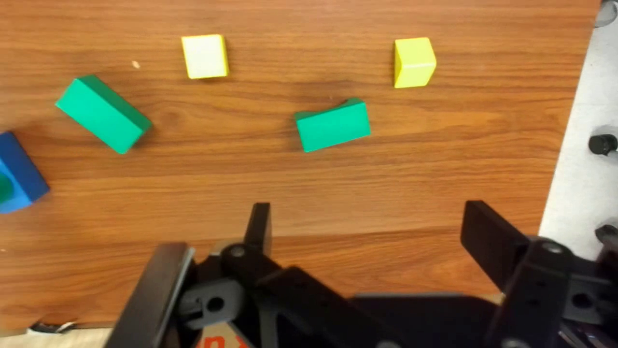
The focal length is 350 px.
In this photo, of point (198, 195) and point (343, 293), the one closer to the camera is point (198, 195).
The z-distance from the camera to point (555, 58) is 31.6 centimeters.
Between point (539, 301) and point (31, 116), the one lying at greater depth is point (31, 116).
